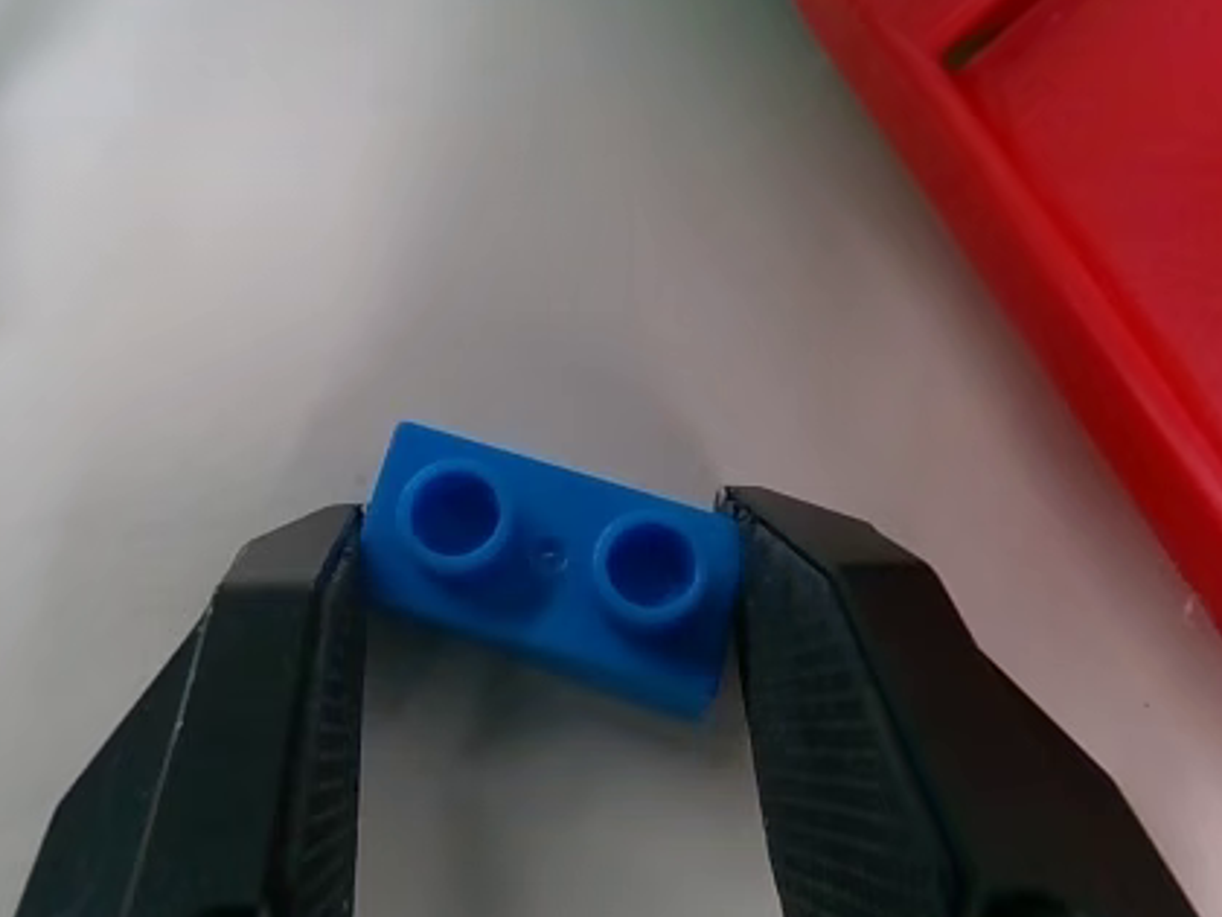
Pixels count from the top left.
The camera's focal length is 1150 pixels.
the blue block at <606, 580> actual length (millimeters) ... 31
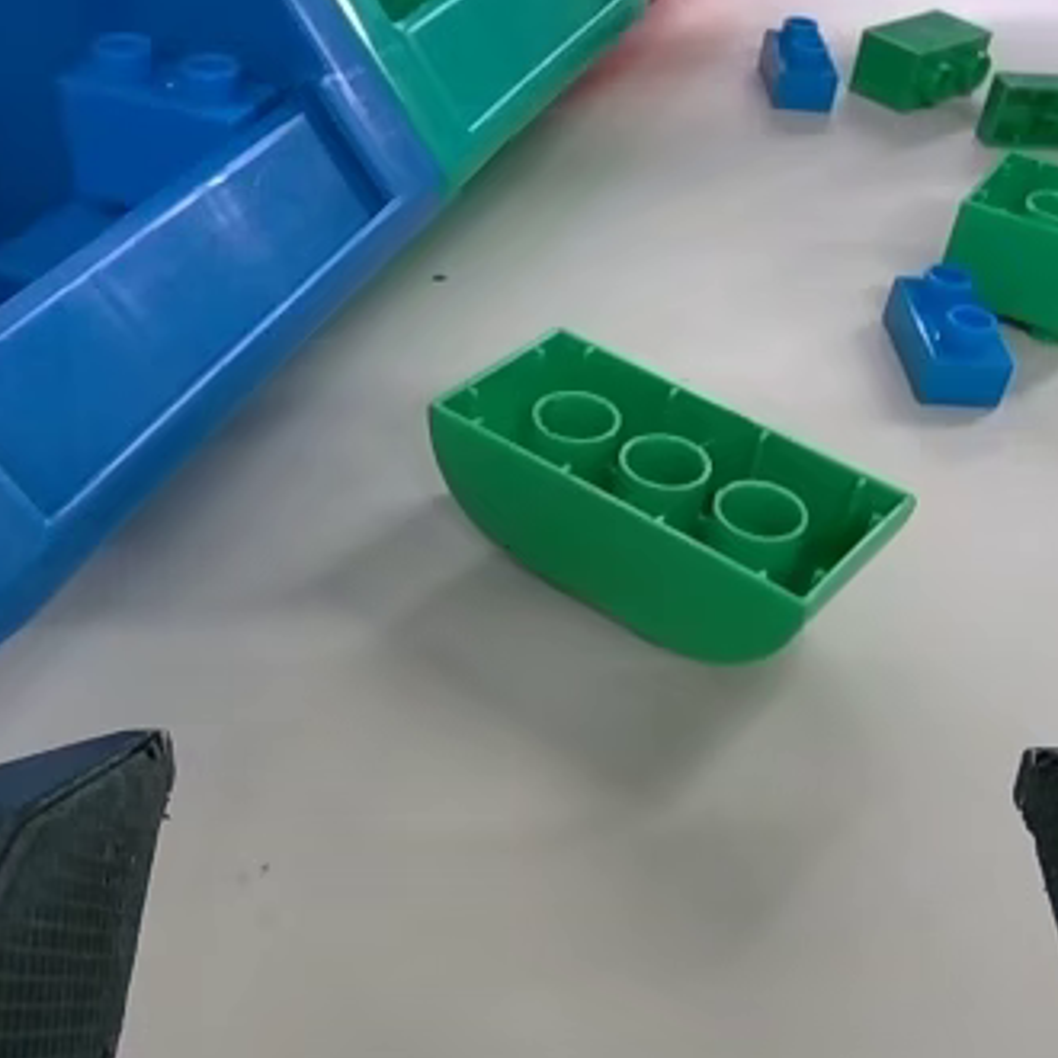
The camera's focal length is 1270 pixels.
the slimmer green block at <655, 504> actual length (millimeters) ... 63
